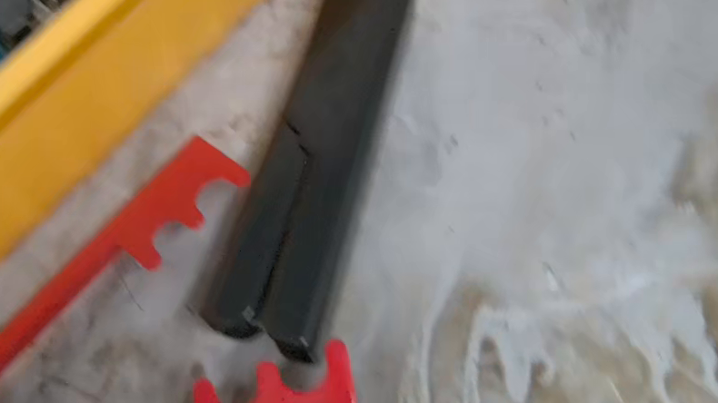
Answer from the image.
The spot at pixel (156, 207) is 2 cm above the tabletop.
